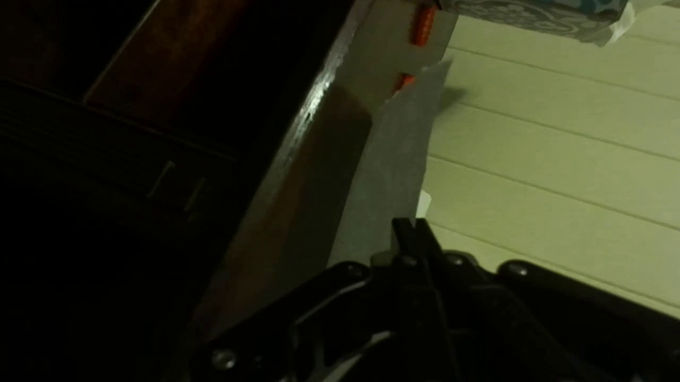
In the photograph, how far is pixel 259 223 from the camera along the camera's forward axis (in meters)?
0.15

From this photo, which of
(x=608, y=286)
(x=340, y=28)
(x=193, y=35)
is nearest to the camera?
(x=340, y=28)

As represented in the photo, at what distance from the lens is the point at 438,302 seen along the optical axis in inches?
3.86

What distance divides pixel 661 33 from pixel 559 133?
0.629 feet

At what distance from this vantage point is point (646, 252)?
0.40 meters

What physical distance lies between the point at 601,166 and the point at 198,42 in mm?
425

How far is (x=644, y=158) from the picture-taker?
0.43 m

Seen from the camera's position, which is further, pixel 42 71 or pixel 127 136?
pixel 42 71

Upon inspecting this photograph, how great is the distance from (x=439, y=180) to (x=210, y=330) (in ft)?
1.14

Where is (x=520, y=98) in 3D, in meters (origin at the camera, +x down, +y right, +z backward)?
(-0.113, 0.215, -0.470)

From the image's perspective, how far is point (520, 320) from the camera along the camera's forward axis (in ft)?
0.30

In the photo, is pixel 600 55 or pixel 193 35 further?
pixel 600 55

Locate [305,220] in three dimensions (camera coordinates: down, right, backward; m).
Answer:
(0.014, -0.019, -0.201)

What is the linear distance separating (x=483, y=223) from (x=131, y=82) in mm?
353

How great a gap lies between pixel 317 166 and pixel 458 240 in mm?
273

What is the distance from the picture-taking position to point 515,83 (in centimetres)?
47.7

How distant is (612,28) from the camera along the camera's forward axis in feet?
0.94

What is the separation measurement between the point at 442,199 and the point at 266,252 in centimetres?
30.6

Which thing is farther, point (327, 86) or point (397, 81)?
point (397, 81)

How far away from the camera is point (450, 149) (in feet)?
1.49

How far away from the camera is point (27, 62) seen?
0.26 m

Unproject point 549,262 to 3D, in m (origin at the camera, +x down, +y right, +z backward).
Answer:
(0.073, 0.214, -0.403)

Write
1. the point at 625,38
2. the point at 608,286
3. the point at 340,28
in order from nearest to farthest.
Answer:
the point at 340,28 < the point at 608,286 < the point at 625,38
